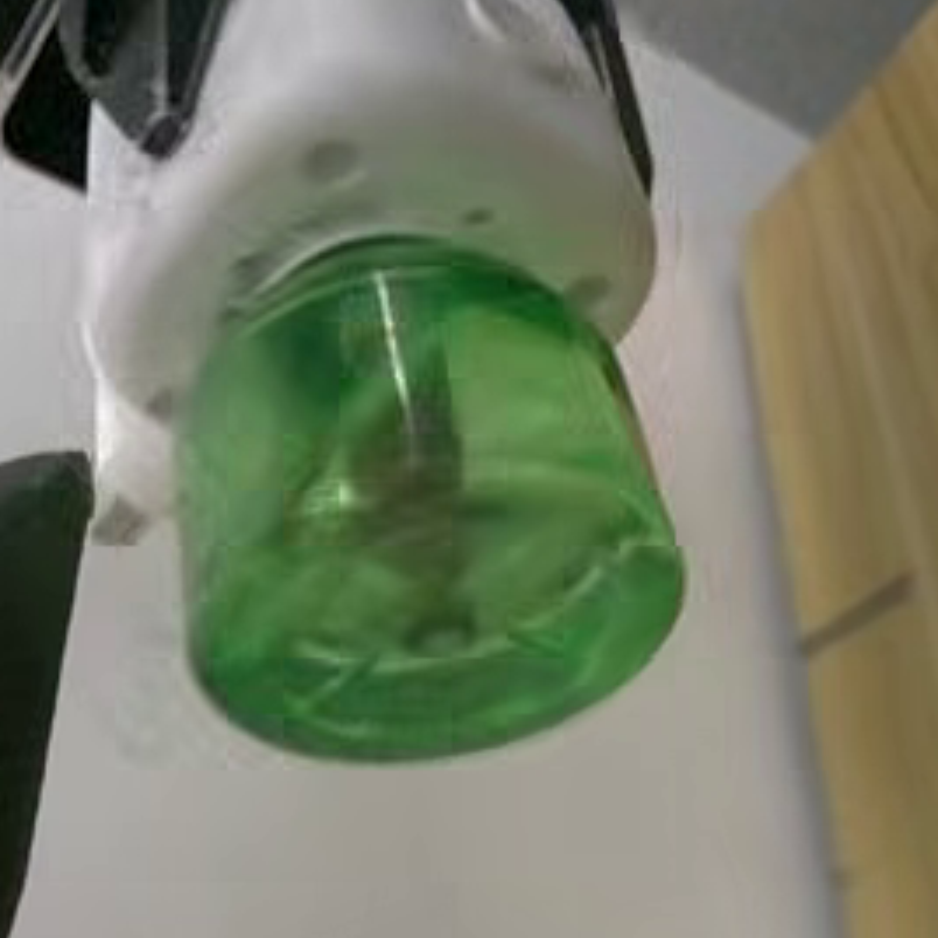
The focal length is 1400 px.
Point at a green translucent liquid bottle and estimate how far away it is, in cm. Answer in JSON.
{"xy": [425, 526], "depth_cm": 11.5}
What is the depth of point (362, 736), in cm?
12.4
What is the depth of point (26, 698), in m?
0.086
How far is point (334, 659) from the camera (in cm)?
12.0
